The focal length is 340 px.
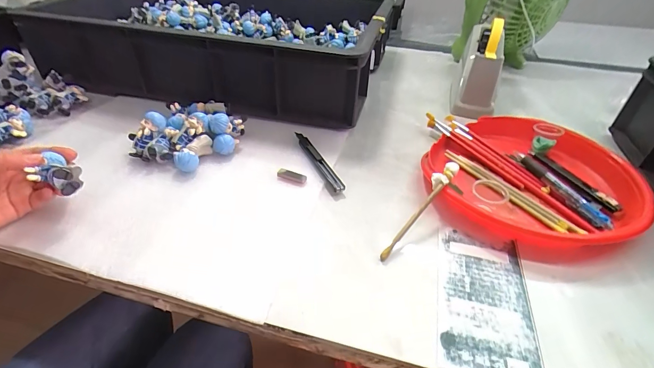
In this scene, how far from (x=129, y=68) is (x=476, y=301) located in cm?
60.4

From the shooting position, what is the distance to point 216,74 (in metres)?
0.479

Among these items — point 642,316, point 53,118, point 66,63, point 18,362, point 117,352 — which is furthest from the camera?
point 66,63

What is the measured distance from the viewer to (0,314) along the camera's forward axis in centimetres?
113.9

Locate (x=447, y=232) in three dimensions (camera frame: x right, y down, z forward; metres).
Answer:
(0.131, 0.053, 0.367)

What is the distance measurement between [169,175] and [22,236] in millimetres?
152

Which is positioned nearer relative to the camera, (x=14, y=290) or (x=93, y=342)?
(x=93, y=342)

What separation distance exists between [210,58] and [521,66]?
703 mm

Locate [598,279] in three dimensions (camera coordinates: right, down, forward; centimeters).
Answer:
(26.5, 9.3, 33.0)

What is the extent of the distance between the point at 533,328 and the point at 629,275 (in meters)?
0.138

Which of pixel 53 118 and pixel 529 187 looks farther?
pixel 53 118

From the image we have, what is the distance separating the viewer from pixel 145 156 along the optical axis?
437mm

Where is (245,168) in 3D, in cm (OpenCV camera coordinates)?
(-10.5, -1.9, 43.5)

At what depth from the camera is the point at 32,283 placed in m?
1.192

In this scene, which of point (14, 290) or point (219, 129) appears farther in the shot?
point (14, 290)

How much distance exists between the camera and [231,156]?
45.5cm

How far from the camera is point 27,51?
605 millimetres

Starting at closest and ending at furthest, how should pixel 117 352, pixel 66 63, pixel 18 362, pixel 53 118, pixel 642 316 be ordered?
pixel 642 316 < pixel 18 362 < pixel 117 352 < pixel 53 118 < pixel 66 63

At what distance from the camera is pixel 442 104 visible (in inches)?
24.51

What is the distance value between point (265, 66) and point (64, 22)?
39.7 centimetres

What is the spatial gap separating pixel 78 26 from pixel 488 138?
694 millimetres

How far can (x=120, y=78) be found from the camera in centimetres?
57.3

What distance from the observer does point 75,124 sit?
1.741 ft
